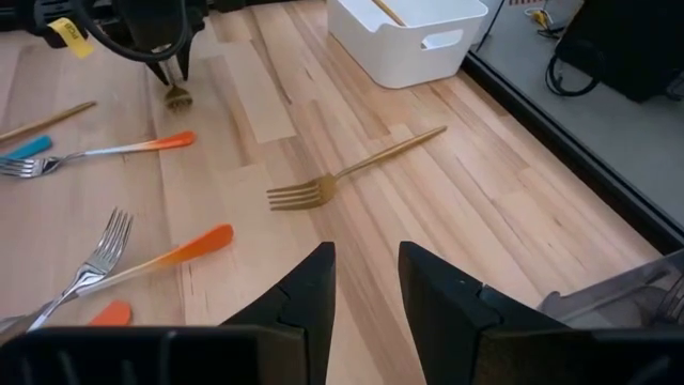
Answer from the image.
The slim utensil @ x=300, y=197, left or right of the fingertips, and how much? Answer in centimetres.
left: 4.5 cm

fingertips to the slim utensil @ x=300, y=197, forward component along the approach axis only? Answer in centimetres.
18.8 cm

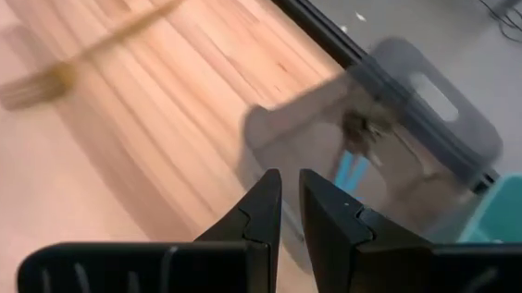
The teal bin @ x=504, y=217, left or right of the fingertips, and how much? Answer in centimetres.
right: 20.7 cm

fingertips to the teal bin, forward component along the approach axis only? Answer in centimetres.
12.9 cm

